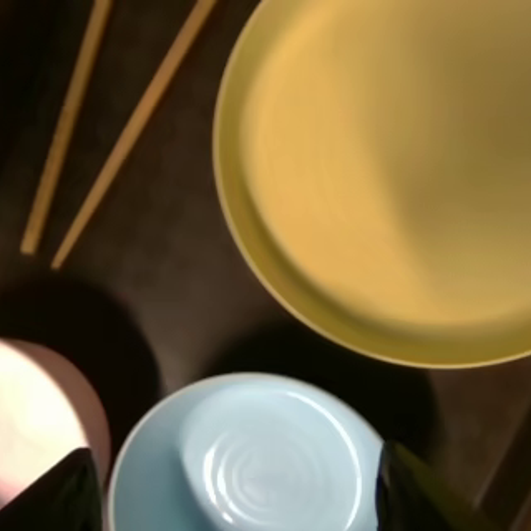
my fingertips and the yellow plate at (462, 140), less than 9 centimetres apart? Return a boolean.

False

